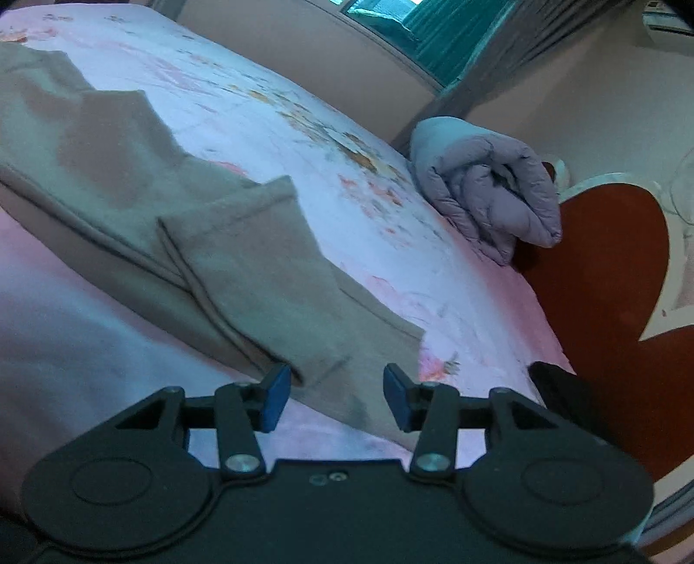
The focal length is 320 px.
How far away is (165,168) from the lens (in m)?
0.218

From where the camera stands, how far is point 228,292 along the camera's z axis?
184 mm

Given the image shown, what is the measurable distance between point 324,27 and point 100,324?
1.827 m

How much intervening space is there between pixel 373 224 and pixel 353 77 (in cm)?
148.3

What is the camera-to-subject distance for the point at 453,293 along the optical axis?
473mm

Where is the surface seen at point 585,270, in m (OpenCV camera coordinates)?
(0.771, -0.083, 0.821)

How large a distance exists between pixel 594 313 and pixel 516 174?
19.03 inches

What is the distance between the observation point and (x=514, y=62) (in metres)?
1.266

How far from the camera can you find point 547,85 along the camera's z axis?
1.377m

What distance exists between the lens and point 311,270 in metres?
0.247

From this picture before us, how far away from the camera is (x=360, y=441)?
0.616 ft

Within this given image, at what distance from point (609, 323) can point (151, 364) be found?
3.433 feet

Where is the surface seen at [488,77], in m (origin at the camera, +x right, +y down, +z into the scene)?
(0.798, -1.212, 1.355)

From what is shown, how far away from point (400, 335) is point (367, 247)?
12.2 centimetres

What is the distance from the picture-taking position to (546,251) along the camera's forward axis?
96.4 cm

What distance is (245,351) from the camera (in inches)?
6.81

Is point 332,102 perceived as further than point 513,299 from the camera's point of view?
Yes

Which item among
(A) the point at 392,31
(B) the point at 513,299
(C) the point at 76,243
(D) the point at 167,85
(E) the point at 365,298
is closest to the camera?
(C) the point at 76,243

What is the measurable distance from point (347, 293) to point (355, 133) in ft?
2.863

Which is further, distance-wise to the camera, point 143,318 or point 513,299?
point 513,299

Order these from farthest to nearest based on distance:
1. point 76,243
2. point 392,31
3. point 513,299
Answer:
point 392,31, point 513,299, point 76,243

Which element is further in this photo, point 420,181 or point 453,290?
point 420,181

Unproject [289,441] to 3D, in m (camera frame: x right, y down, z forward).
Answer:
(-0.029, 0.078, 0.159)
